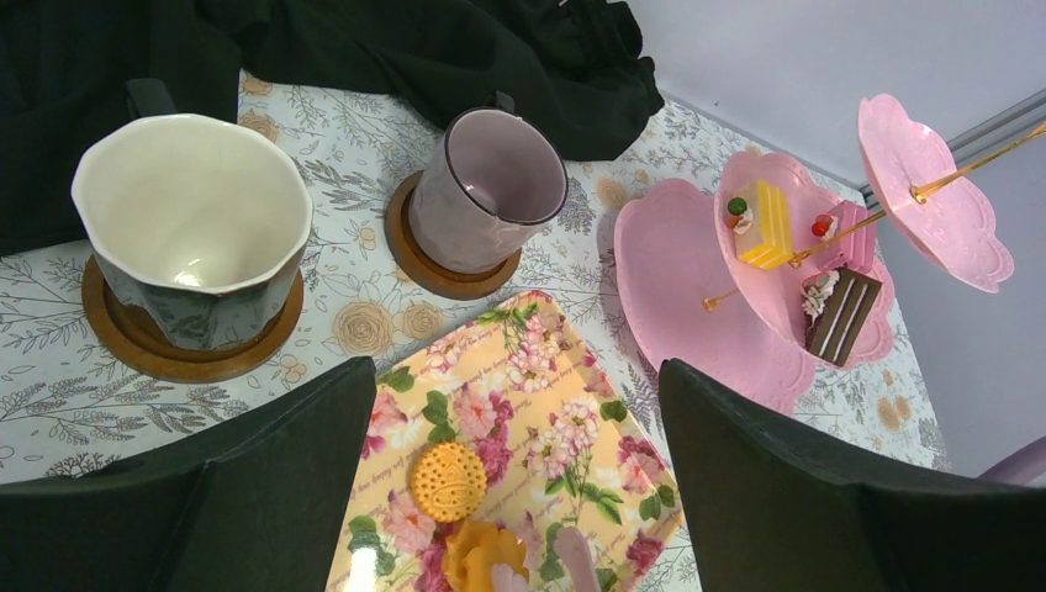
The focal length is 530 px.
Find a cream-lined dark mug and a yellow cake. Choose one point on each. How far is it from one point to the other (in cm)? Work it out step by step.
Cream-lined dark mug: pixel (489, 216), depth: about 31.8 cm
Yellow cake: pixel (760, 233), depth: about 39.6 cm
Gap in the image plane: about 19.8 cm
Depth gap = 39.6 - 31.8 = 7.8 cm
Straight-line distance = sqrt(gap in the image plane^2 + depth gap^2) = sqrt(19.8^2 + 7.8^2) = 21.3 cm
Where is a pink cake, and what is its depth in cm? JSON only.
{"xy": [851, 252], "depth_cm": 42.3}
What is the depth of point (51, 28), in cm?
30.9
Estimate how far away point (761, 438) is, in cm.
8.8
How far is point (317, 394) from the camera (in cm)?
11.0
